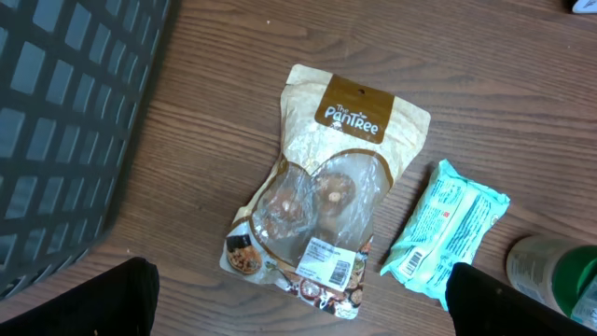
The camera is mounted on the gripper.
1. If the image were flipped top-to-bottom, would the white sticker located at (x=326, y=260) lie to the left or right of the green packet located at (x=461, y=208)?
left
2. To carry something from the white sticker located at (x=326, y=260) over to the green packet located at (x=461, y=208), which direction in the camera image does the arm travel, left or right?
right
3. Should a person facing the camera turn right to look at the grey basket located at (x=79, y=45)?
yes
